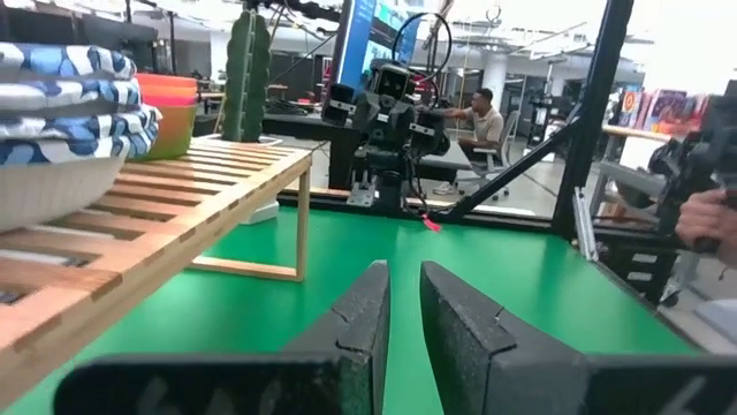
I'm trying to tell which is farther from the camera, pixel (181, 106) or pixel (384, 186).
pixel (384, 186)
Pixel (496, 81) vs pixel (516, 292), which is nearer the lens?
pixel (516, 292)
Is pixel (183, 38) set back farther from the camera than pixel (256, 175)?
yes
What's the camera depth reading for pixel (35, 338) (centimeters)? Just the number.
10.8
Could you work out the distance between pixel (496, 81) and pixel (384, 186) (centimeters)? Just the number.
456.7
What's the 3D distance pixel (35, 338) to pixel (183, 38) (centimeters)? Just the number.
567.5
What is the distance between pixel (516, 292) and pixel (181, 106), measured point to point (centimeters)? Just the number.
45.8
